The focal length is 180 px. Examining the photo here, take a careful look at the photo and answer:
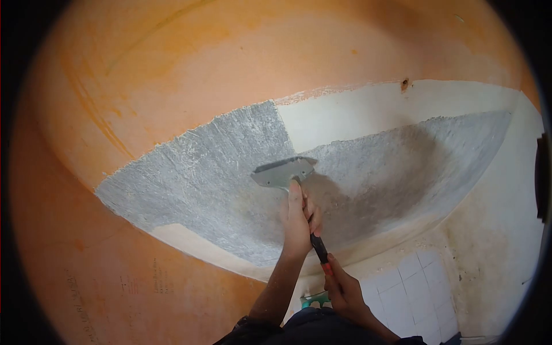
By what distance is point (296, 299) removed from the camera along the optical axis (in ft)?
5.006

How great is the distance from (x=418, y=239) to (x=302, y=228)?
7.480ft

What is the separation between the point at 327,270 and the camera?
296 mm

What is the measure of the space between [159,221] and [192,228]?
10.2 centimetres

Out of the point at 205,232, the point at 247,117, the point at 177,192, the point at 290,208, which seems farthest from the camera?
the point at 205,232

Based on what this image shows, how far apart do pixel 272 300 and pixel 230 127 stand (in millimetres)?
333

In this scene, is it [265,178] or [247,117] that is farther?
[265,178]

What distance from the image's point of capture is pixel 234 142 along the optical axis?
0.258 meters

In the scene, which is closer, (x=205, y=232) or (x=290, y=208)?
(x=290, y=208)

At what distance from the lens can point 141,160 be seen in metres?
0.240

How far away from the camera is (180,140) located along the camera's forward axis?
0.234m

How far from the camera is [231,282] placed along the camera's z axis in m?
0.834

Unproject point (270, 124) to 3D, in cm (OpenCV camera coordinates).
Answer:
(-1.2, -7.7, 24.5)

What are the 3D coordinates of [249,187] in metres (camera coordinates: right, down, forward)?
(-0.058, 0.019, 0.347)

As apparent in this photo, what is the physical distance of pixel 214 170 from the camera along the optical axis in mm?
296

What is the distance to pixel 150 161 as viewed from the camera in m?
0.248

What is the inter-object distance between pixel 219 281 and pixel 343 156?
838 mm

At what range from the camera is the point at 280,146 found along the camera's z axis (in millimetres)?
281

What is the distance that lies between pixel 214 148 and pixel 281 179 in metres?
0.122

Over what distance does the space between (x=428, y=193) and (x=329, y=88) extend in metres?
0.717

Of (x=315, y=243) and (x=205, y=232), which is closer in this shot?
(x=315, y=243)

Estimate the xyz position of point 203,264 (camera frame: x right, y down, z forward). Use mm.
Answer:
(-357, 403, 704)

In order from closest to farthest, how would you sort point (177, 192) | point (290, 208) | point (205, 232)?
point (290, 208) → point (177, 192) → point (205, 232)
